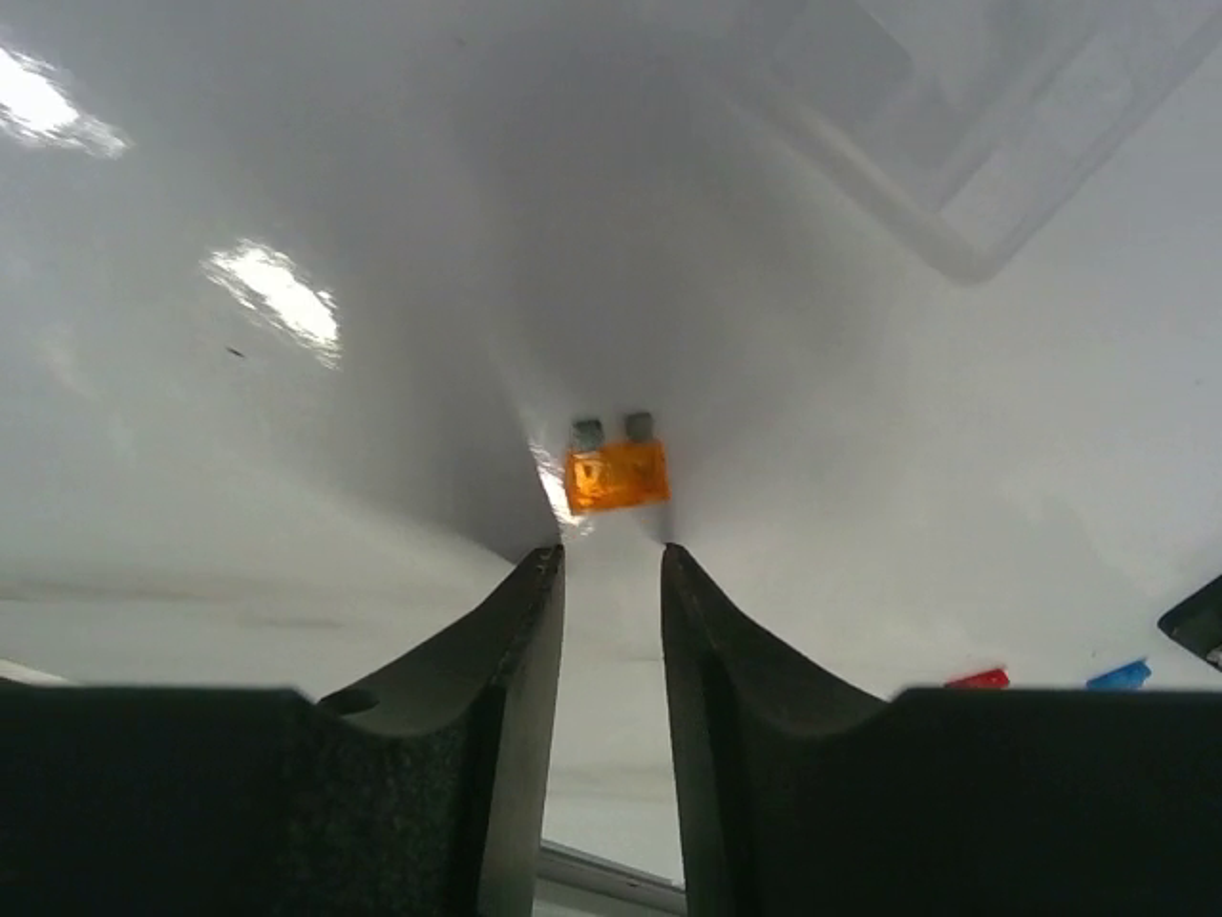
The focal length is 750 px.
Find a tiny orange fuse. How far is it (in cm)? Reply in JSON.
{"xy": [608, 476], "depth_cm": 13.7}
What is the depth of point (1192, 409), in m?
0.166
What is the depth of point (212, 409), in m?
0.115
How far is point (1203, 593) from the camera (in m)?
0.216
